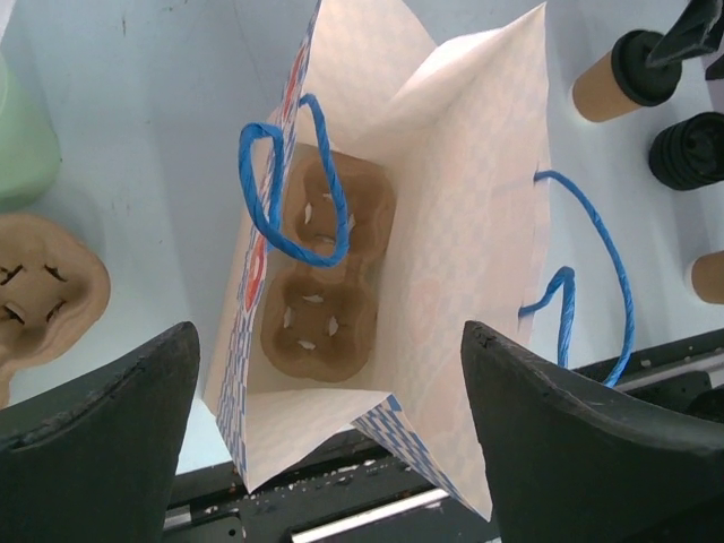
Depth of point 651,274 from the viewer? 26 in
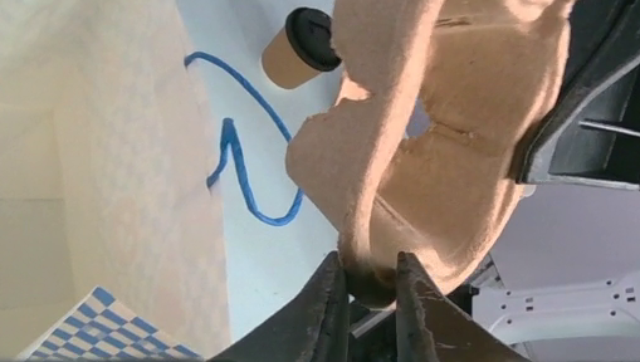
Depth of point 464,240 from the viewer? 7 in
